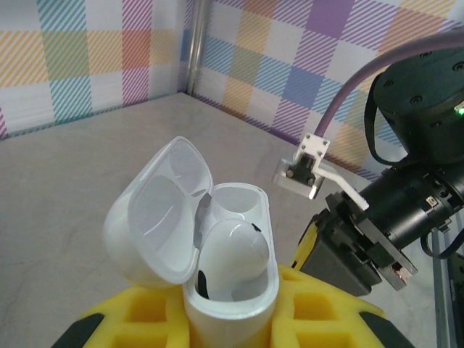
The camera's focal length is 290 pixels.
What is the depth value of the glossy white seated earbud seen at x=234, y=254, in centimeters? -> About 5.8 centimeters.
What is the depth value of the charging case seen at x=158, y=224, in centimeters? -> About 6.0 centimeters.
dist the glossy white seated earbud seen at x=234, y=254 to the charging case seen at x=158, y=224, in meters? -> Roughly 0.017 meters.
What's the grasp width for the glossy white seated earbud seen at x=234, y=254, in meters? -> Just about 0.016 meters.
